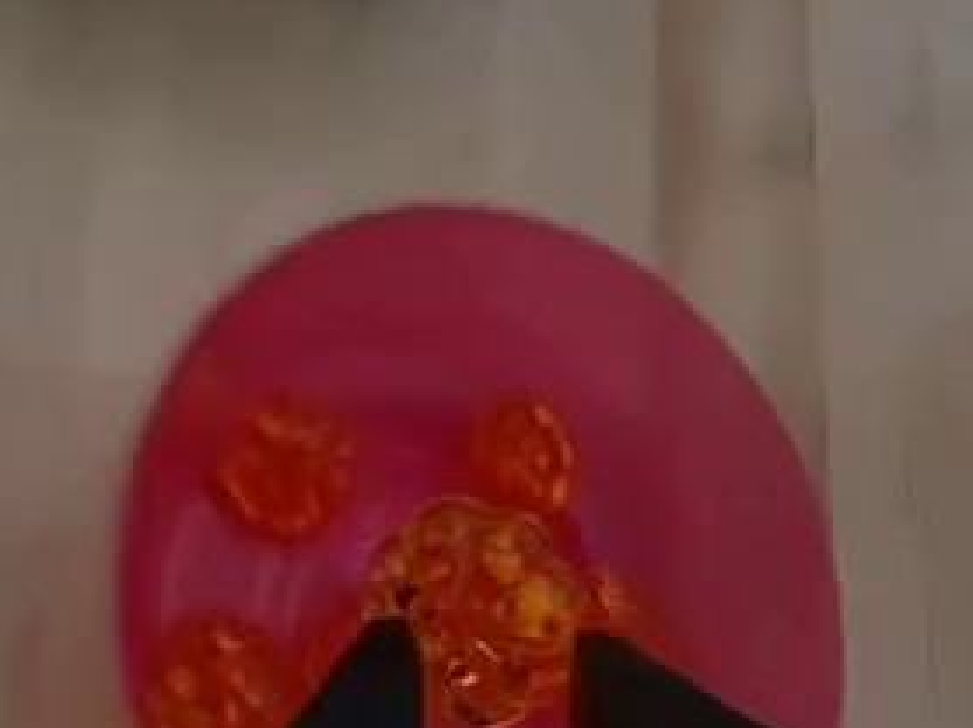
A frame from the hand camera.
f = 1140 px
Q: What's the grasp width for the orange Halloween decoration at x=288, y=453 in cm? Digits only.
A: 2.1
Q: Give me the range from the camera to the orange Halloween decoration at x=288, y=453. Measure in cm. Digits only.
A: 19.2
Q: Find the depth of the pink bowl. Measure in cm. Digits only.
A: 21.1
